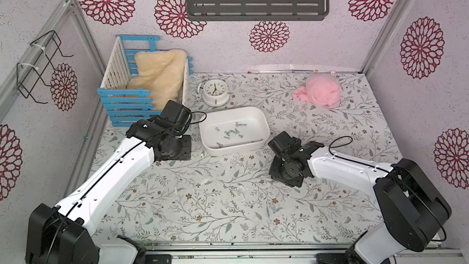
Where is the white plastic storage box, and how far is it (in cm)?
(222, 131), 104.2 cm
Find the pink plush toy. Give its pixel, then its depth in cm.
(322, 89), 107.3 cm
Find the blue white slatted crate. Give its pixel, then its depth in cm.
(122, 104), 110.4 cm
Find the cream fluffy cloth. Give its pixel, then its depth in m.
(162, 72), 1.111 m
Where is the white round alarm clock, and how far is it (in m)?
(213, 92), 1.115 m
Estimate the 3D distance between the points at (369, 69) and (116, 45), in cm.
108.2
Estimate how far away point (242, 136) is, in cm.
103.4
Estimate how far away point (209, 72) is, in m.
1.26
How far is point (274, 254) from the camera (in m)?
0.78
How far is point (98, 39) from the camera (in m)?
1.13
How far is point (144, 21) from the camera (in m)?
1.08
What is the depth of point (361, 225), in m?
0.83
